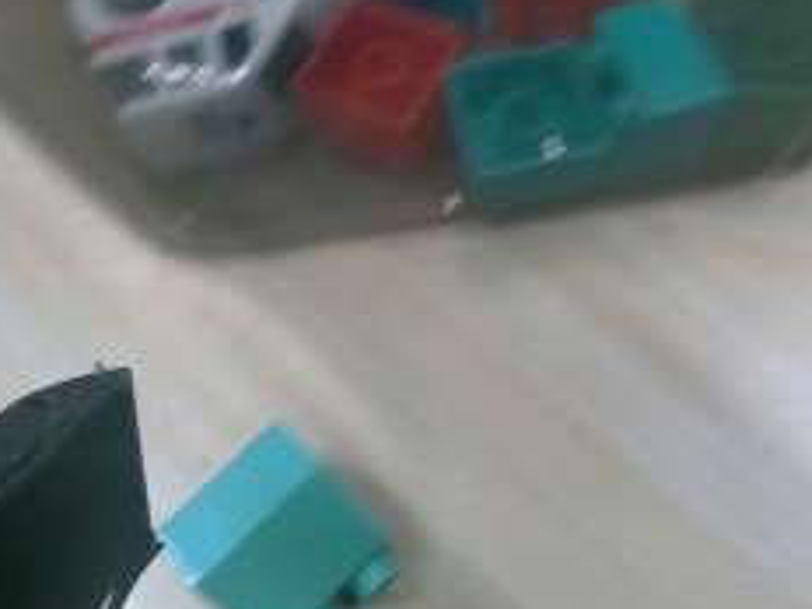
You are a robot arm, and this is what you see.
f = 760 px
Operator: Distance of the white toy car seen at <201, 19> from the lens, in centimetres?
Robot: 17.1 cm
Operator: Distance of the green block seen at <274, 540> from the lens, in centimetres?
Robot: 14.2 cm
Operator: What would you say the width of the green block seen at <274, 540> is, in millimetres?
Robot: 35 mm
